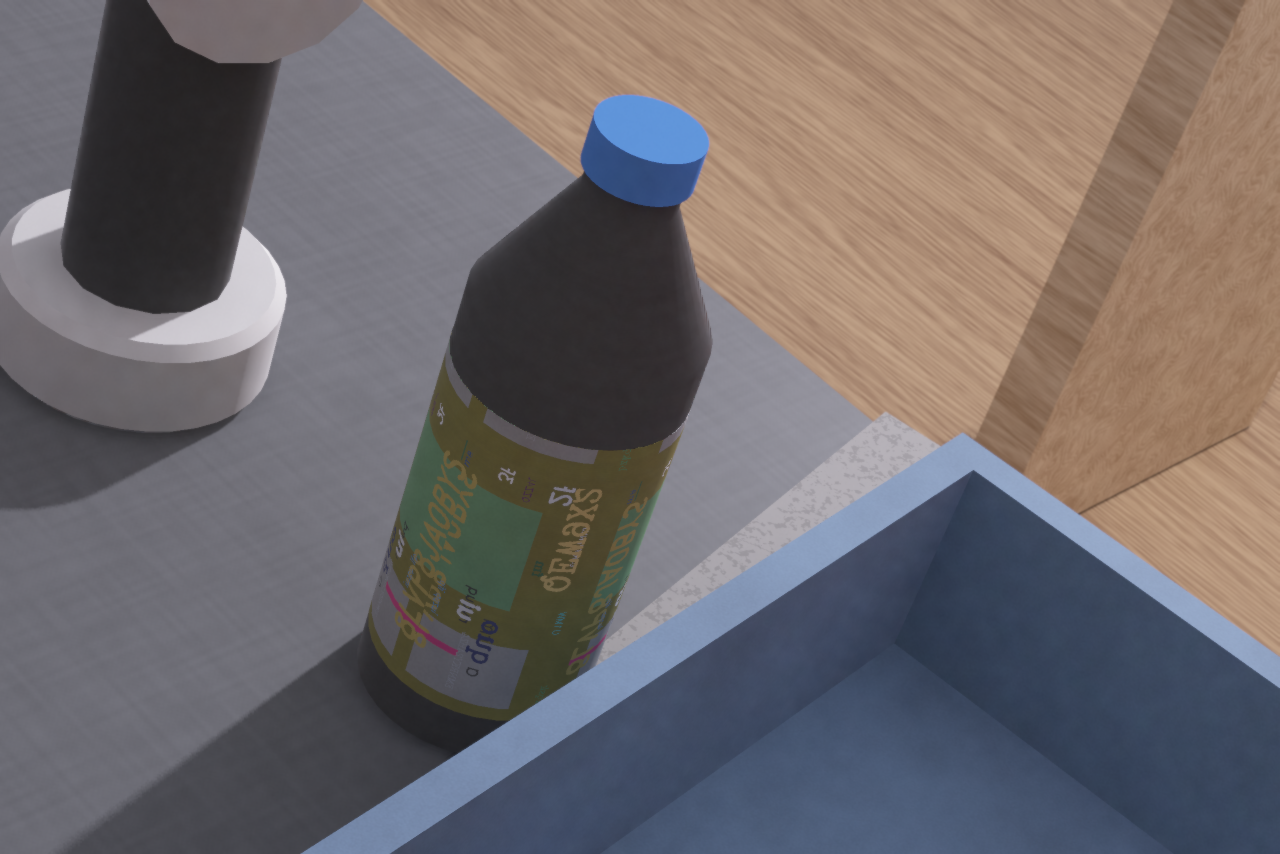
the point at (66, 319)–the bottle at (545, 439) distance	19 centimetres
the point at (439, 588)–the point at (203, 238) distance	15 centimetres
the point at (627, 242)–the point at (941, 197) distance	192 centimetres
the point at (98, 1)–the point at (1245, 623) distance	138 centimetres
the point at (203, 238)/the bottle at (545, 439) closer to camera	the bottle at (545, 439)
sensor-to-point at (98, 1) distance	104 centimetres
depth of the point at (439, 588)	75 centimetres
